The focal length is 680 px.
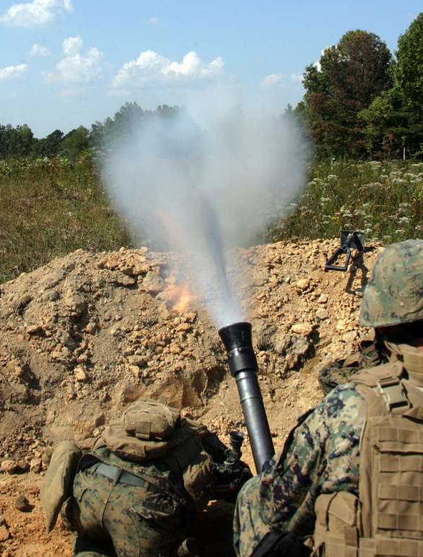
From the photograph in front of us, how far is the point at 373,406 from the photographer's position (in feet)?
8.01

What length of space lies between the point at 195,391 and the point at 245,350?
2.28 meters

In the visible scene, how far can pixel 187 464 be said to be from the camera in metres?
3.86

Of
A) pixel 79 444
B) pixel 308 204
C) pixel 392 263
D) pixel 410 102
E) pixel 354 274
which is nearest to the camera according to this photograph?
pixel 392 263

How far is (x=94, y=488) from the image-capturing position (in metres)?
3.74

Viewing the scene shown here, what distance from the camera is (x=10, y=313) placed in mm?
6440

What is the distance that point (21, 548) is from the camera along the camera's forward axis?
13.8 feet

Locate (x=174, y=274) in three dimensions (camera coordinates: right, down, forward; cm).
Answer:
(-37, -4, 676)

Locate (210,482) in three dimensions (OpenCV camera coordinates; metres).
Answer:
(0.00, 1.15, 3.86)

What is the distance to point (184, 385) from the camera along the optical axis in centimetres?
611

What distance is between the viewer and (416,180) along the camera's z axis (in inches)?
349

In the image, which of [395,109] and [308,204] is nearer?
[308,204]

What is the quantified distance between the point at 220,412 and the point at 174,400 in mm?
416

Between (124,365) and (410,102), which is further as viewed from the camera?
(410,102)

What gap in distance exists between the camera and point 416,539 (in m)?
2.39

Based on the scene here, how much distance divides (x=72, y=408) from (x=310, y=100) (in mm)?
28667

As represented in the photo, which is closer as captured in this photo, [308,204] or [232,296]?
[232,296]

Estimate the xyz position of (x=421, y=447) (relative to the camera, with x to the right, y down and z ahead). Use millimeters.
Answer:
(722, 578, 2363)

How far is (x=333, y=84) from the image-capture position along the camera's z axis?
33.6 metres

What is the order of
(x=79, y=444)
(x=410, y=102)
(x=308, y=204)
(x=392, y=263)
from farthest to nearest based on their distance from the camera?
(x=410, y=102) → (x=308, y=204) → (x=79, y=444) → (x=392, y=263)

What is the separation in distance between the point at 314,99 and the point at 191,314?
2711cm

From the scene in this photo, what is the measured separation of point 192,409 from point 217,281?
1361mm

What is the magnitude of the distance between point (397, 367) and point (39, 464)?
3.59 metres
